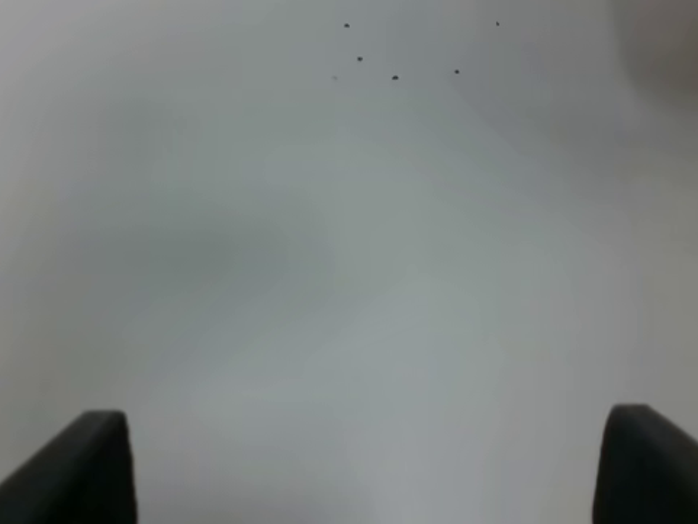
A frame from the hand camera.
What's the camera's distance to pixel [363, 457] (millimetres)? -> Roughly 363 millimetres from the viewpoint.
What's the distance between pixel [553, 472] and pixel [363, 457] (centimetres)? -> ~7.7 centimetres
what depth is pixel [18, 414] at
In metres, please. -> That's 0.378 metres.
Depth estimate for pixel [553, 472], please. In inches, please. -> About 14.1 inches from the camera.
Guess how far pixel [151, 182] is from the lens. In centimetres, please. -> That's 44.0 centimetres.
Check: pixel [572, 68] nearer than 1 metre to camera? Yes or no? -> yes
